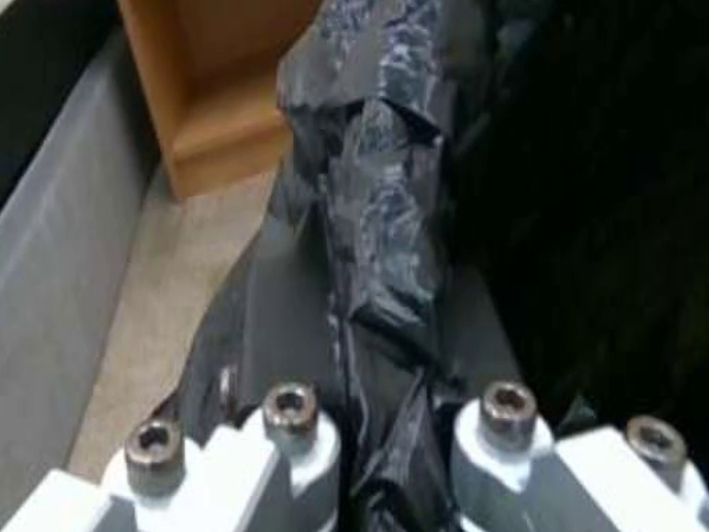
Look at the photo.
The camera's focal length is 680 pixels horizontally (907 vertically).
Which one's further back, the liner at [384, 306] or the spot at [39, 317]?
spot at [39, 317]
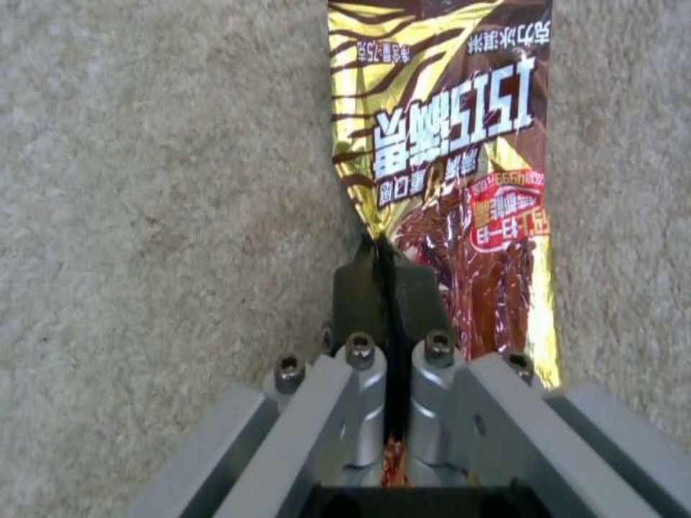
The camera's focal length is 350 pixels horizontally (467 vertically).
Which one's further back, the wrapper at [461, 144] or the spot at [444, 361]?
wrapper at [461, 144]
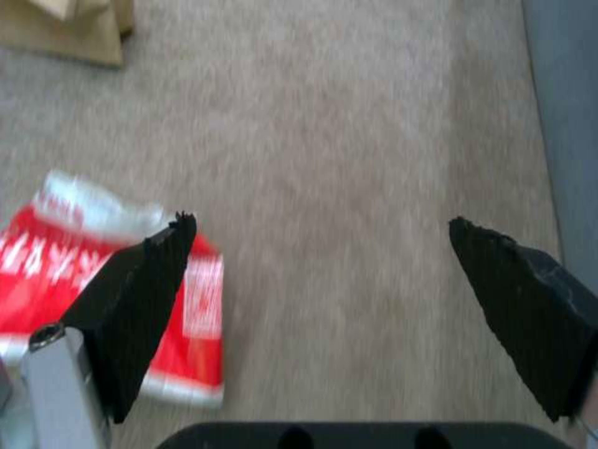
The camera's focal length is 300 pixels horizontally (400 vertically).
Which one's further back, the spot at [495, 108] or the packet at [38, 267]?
spot at [495, 108]
